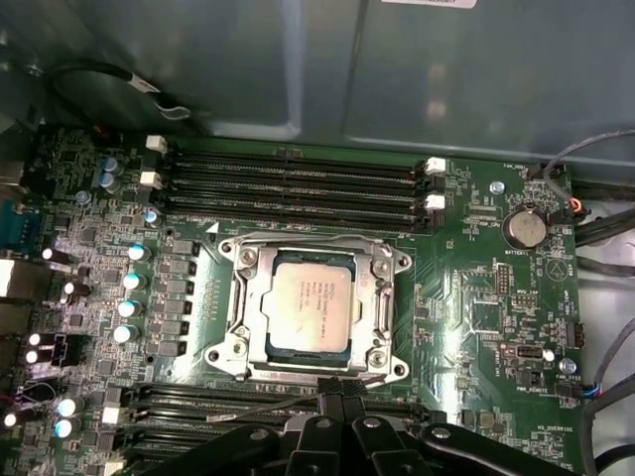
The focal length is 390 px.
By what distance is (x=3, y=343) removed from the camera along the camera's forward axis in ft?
0.61

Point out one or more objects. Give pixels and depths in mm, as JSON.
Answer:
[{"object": "green motherboard", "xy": [477, 297], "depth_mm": 207}, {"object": "thin metal lever", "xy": [267, 408], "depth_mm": 191}, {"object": "cpu cover", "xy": [373, 297], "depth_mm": 199}, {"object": "round coin battery", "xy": [524, 228], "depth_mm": 210}]

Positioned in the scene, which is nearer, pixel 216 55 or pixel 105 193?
pixel 216 55

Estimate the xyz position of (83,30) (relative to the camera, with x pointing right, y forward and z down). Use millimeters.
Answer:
(-91, 151, -83)

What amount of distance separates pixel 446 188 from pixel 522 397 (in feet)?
0.38

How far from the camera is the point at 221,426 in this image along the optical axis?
18.7 centimetres

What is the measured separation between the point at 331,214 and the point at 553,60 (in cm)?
11.7

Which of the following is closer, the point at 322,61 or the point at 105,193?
the point at 322,61

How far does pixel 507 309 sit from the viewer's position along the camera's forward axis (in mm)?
207

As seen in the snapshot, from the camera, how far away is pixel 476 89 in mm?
166

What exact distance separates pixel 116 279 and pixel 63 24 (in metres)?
0.12

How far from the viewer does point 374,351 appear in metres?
0.19

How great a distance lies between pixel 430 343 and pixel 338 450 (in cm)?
12.0

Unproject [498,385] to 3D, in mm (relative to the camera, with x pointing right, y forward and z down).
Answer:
(92, 199, 73)

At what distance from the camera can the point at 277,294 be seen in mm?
198

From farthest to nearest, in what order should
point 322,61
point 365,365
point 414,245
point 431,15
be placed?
point 414,245 → point 365,365 → point 322,61 → point 431,15

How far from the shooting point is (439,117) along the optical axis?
0.19 m

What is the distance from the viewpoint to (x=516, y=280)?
0.21m
